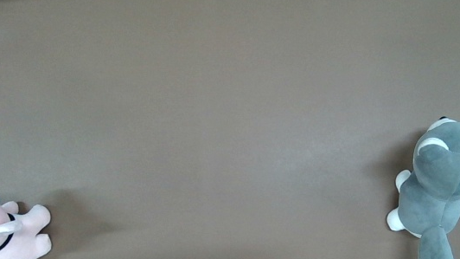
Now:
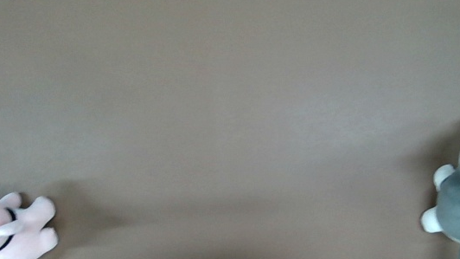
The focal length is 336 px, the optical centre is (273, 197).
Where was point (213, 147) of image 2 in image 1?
[198, 158]
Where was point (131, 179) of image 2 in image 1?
[124, 188]
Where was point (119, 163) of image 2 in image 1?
[113, 173]
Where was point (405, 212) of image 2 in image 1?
[372, 213]
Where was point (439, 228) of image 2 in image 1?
[402, 226]
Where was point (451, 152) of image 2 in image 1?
[409, 158]
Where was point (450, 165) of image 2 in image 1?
[408, 170]
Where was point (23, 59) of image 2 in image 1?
[30, 82]
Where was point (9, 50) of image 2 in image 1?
[18, 75]
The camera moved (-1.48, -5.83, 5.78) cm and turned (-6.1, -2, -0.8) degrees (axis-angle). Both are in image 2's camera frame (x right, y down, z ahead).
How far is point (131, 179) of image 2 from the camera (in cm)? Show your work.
Same point in image 1: (124, 188)
Lens distortion: small
With the camera's turn undone = (124, 188) rotated by (6.1, 2, 0.8) degrees = (137, 150)
Shift in y = 150 - 179 = -29 px
Pixels from centre = 150 - 197 = -47 px
Depth = (focal length · move down - pixels from centre · move ahead) / shift = (336 · (-5.83) - (-47) · 5.78) / (-29) = (-1958.88 - (-271.66)) / (-29) = -1687.22 / (-29) = 58.2 cm
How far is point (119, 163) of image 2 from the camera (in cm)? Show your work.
Same point in image 1: (113, 173)
Lens distortion: small
With the camera's turn undone = (113, 173) rotated by (6.1, 2, 0.8) degrees = (126, 135)
Shift in y = 135 - 163 = -28 px
Pixels from centre = 135 - 197 = -62 px
Depth = (focal length · move down - pixels from centre · move ahead) / shift = (336 · (-5.83) - (-62) · 5.78) / (-28) = (-1958.88 - (-358.36)) / (-28) = -1600.52 / (-28) = 57.2 cm
